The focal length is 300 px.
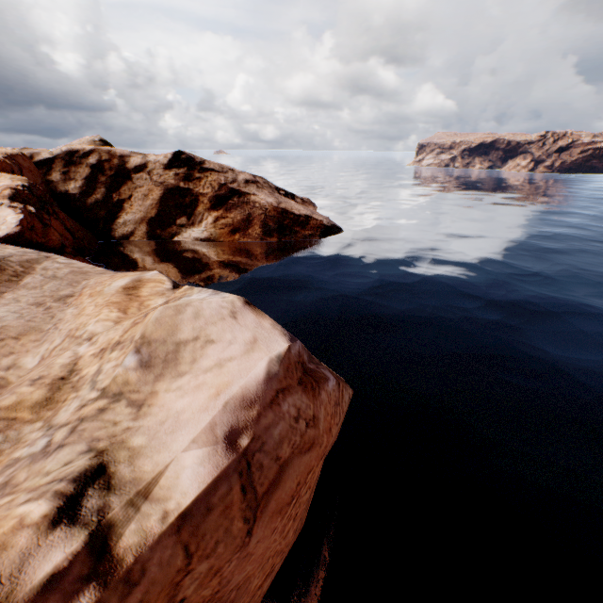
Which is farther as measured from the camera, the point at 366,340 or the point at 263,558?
the point at 366,340

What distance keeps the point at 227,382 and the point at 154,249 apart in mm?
33267

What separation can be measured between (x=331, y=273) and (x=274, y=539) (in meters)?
23.9

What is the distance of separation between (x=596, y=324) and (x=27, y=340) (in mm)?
29570

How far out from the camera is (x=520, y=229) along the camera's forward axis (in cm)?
4278

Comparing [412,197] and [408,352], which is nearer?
[408,352]

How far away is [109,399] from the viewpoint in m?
4.60

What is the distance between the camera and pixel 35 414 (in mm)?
4781

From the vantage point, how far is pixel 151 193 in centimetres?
3566

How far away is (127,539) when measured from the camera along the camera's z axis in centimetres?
305

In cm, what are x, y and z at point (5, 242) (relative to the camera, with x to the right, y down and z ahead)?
(-2151, -428, 2189)

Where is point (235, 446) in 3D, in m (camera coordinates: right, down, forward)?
(-0.91, 1.99, 4.14)

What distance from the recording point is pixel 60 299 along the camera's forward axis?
811 centimetres

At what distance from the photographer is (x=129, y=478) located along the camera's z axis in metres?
3.50

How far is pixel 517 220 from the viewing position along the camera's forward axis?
4747 centimetres

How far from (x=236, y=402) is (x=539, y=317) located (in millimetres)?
24275

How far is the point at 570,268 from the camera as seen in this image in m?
29.7

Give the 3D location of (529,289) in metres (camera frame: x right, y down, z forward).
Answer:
(18.96, -0.98, 25.12)

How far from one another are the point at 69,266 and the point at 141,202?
31.1m

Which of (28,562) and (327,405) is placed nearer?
(28,562)

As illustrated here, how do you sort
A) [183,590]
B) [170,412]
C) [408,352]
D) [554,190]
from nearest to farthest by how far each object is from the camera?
[183,590], [170,412], [408,352], [554,190]

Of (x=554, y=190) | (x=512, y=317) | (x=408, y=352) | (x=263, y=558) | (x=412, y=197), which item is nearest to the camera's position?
(x=263, y=558)

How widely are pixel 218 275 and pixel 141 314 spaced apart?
68.0 feet
